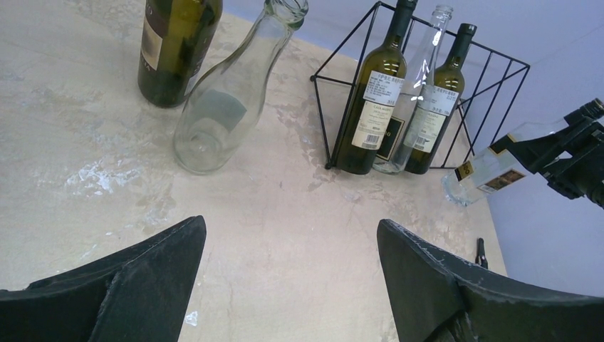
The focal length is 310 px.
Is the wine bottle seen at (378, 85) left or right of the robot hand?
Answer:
Pretty sure it's right.
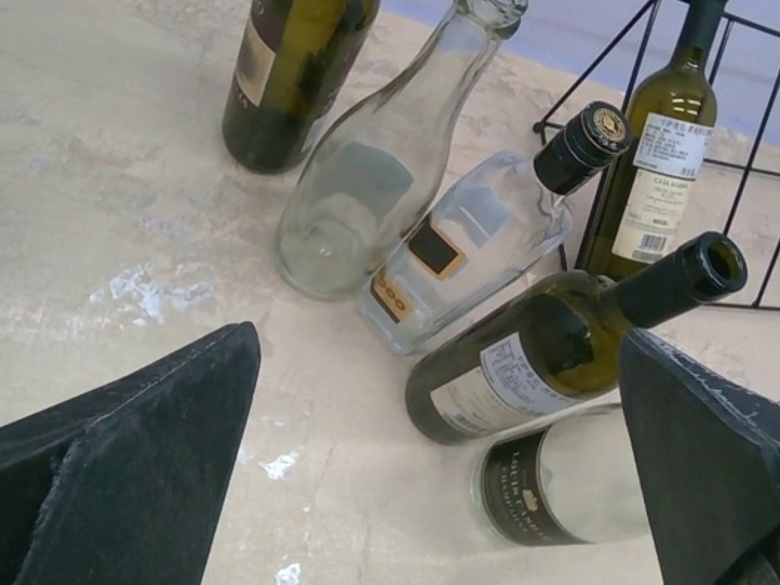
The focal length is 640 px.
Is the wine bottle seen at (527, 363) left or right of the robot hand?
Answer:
Pretty sure it's right.
